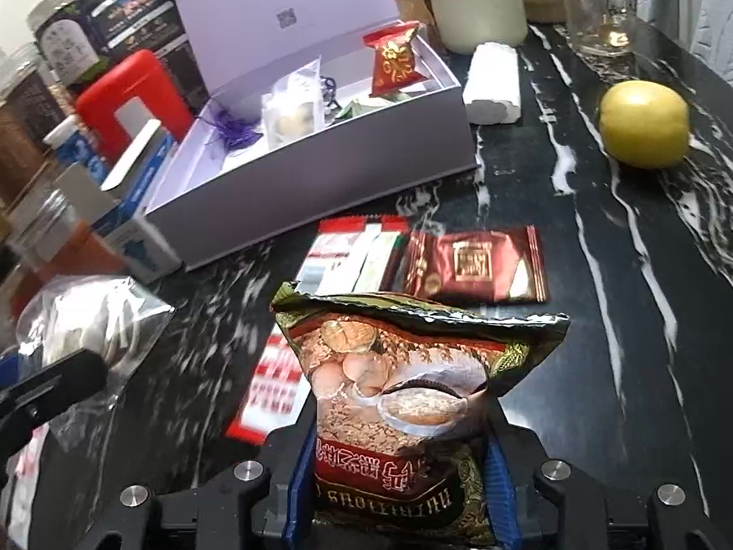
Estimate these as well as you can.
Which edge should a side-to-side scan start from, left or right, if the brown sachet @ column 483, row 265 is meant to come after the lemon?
right
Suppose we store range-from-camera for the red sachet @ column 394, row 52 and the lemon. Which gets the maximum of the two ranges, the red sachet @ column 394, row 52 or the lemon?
the red sachet
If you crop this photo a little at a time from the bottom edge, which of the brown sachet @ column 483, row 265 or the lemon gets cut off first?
the brown sachet
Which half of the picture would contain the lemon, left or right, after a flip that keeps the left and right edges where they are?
right
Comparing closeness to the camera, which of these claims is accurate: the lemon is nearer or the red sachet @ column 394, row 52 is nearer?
the lemon is nearer
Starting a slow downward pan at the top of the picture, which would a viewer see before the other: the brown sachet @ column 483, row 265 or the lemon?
the lemon
